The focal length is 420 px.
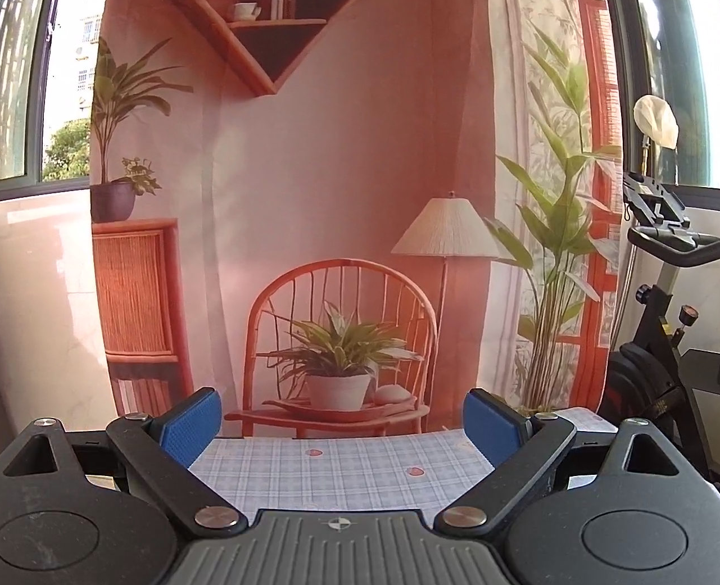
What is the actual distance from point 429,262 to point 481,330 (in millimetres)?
213

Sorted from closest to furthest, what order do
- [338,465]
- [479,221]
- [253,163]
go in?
[338,465] → [253,163] → [479,221]

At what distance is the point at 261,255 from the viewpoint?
831 millimetres

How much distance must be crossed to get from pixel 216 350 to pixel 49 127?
1089mm

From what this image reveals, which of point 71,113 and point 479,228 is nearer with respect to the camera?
point 479,228

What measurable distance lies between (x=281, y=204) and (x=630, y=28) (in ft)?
5.362

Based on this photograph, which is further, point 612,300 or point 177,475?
point 612,300

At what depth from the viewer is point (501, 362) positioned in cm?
98.3

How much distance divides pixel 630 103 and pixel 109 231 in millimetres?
1801

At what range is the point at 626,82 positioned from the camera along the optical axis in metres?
1.277

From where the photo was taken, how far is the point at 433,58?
78.2 centimetres

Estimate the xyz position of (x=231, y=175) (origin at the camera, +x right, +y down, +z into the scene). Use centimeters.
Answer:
(-25.3, -23.2, 78.5)

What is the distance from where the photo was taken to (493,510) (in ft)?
0.202

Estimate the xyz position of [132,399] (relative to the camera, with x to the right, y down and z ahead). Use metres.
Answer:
(-0.530, 0.253, 0.860)

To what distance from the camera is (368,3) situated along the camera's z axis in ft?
2.401

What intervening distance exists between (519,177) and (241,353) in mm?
722

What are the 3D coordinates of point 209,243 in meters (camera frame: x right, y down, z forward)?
(-0.302, -0.100, 0.808)

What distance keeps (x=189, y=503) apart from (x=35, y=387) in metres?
1.586

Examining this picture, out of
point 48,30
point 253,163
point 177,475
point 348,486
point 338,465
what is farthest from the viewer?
point 48,30

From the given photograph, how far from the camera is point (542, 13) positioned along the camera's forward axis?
78.9 centimetres

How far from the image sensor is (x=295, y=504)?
587mm

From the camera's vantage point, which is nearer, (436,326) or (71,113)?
(436,326)

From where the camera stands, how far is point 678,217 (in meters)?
0.907
